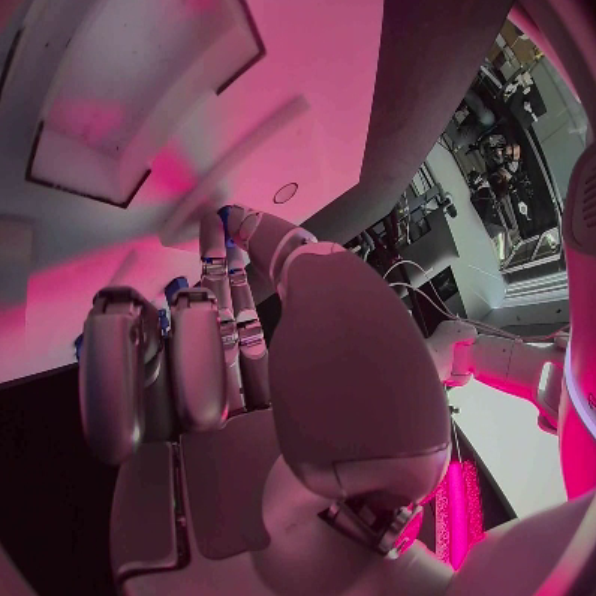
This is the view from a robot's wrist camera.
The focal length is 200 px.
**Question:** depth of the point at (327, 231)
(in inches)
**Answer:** 14.9 in.

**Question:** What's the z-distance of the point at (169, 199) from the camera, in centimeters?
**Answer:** 9.4 cm.

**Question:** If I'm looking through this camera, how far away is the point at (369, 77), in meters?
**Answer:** 0.093 m.

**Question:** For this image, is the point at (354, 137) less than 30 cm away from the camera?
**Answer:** Yes.

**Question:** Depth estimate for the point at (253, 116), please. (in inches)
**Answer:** 3.2 in.

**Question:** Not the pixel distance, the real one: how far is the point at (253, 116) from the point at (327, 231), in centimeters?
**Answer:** 30.9 cm.

